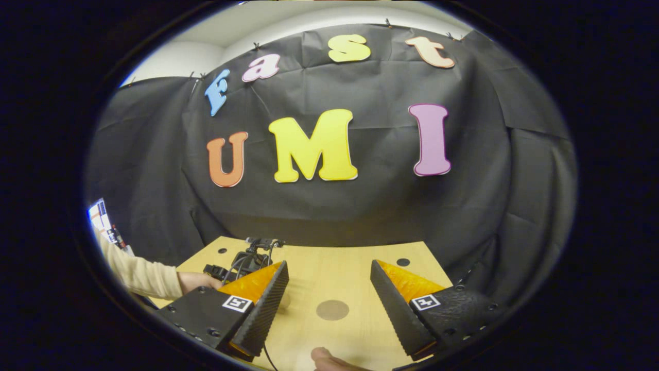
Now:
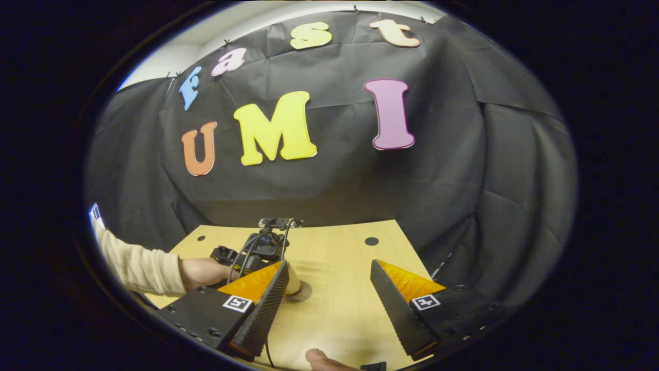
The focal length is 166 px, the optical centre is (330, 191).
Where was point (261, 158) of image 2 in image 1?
[297, 176]
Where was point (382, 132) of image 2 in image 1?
[423, 158]
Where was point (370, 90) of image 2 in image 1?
[415, 115]
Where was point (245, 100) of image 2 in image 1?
[282, 112]
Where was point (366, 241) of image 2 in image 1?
[398, 262]
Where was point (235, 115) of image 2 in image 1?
[270, 128]
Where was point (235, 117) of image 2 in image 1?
[270, 130]
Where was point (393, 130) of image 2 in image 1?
[433, 156]
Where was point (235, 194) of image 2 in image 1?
[265, 209]
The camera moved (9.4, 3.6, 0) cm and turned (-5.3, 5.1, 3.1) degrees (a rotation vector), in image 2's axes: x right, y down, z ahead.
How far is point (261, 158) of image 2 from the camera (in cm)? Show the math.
Same point in image 1: (297, 176)
Lens distortion: too large to triangulate
Estimated depth: about 65.2 cm
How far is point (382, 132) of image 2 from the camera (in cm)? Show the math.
Same point in image 1: (423, 158)
Lens distortion: too large to triangulate
Estimated depth: about 53.5 cm
